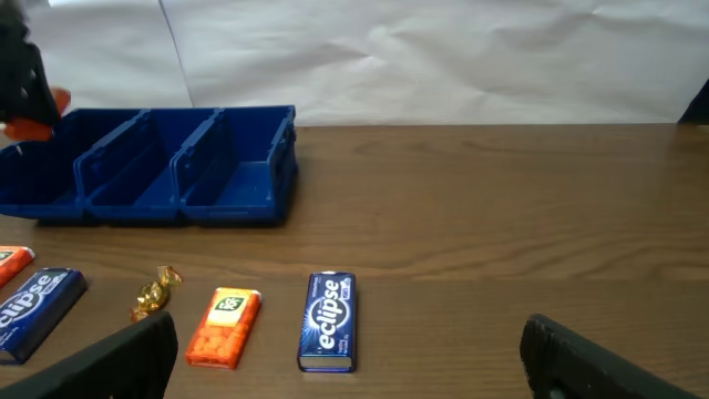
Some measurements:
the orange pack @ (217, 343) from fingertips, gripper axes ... 101 mm to the left; 141 mm down; 109 mm forward
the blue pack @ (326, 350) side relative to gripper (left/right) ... left
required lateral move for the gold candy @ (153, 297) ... left
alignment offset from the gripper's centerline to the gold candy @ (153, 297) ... 172 mm to the left; 142 mm down
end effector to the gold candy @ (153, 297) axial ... 155 mm
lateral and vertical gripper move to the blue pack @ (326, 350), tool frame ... 20 mm to the left; 134 mm down
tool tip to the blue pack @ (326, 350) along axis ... 98 mm
